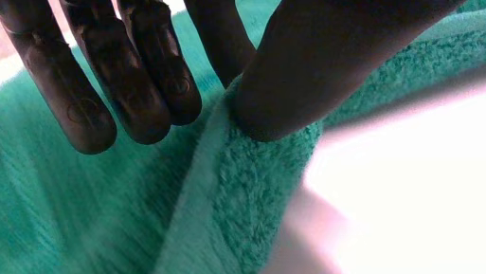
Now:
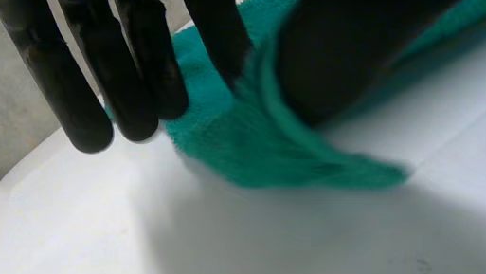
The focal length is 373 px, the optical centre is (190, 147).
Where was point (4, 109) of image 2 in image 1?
out of view
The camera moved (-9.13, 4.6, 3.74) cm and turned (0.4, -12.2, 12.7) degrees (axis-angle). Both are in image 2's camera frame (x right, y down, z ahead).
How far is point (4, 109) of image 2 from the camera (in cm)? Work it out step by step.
Match in image 1: out of view, so can't triangulate
Depth by eye ≈ 59.3 cm
